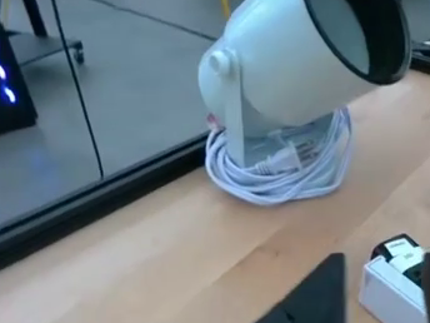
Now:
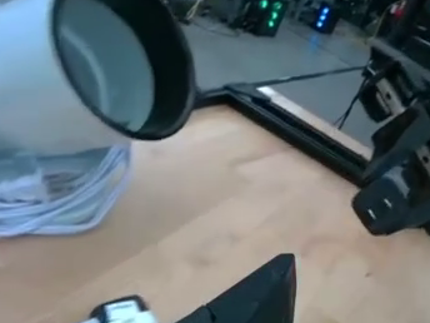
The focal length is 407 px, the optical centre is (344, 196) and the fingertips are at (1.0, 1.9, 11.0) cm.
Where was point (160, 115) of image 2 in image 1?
[379, 67]
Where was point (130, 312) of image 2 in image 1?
[406, 248]
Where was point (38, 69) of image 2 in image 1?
[301, 42]
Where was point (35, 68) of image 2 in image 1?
[299, 41]
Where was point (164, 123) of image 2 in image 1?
[387, 71]
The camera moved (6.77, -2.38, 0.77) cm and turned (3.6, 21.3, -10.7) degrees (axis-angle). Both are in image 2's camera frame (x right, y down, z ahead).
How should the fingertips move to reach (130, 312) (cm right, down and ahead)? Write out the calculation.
In image 1: (406, 248)
Lens distortion: small
Without the rotation = (406, 248) rotated by (-3.6, -21.3, 10.7) degrees = (240, 272)
Disparity in x = 240 - 130 = 110 px
Pixels from centre = 240 - 344 = -104 px
Depth = (focal length × move right - pixels from centre × move ahead) / disparity = (407 × 6.77 - (-104) × 0.77) / 110 = (2755.39 - (-80.08)) / 110 = 2835.47 / 110 = 25.8 cm
Right of the camera = (x - centre x) × depth / focal length = (130 - 344) × 25.8 / 407 = -13.6 cm
Down from the camera = (y - centre y) × depth / focal length = (312 - 196) × 25.8 / 407 = 7.4 cm
Offset = (right, down, depth) - fingertips = (-13.6, 7.4, 25.8) - (1.0, 1.9, 11.0) = (-14.6, 5.5, 14.8) cm
Is that point where the fingertips would close? no
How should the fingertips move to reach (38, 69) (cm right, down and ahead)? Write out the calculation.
In image 1: (301, 42)
Lens distortion: small
Without the rotation = (301, 42) rotated by (-3.6, -21.3, 10.7) degrees = (169, 36)
Disparity in x = 169 - 38 = 131 px
Pixels from centre = 169 - 344 = -175 px
Depth = (focal length × move right - pixels from centre × move ahead) / disparity = (407 × 6.77 - (-175) × 0.77) / 131 = (2755.39 - (-134.75)) / 131 = 2890.14 / 131 = 22.1 cm
Right of the camera ≈ -16.9 cm
Down from the camera ≈ -7.0 cm
Offset = (right, down, depth) - fingertips = (-16.9, -7.0, 22.1) - (1.0, 1.9, 11.0) = (-17.9, -8.9, 11.1) cm
Is that point where the fingertips would close? no
